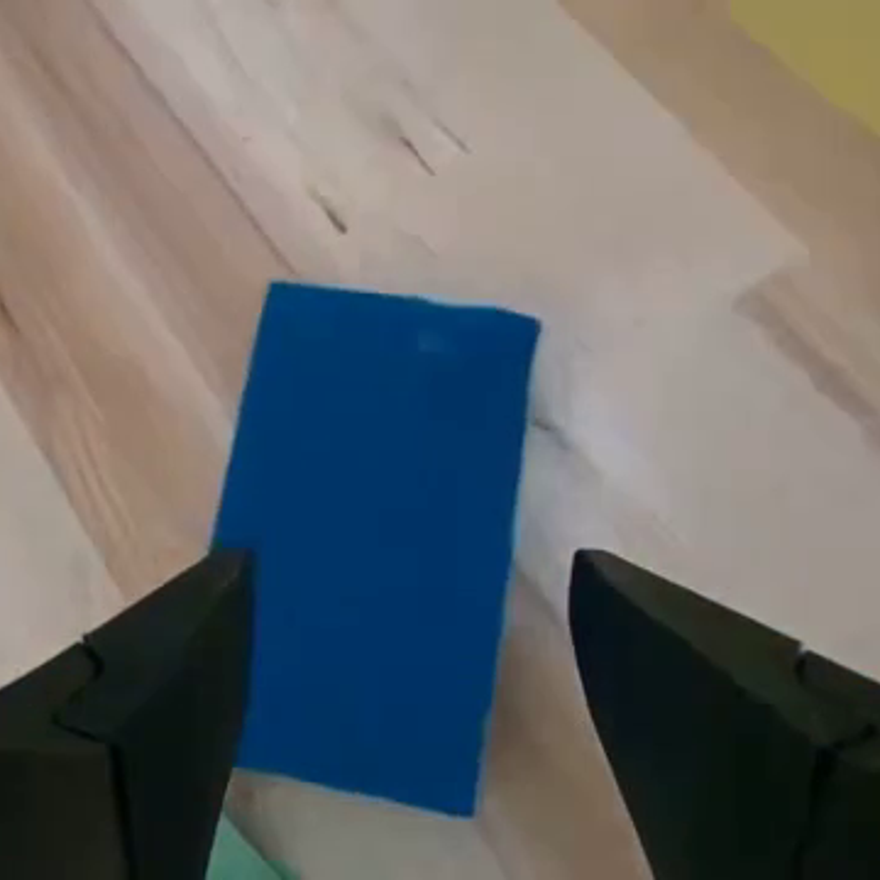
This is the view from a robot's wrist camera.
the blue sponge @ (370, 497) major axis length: 0.100 m
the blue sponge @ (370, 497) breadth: 0.060 m
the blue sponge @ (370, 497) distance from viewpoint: 0.162 m
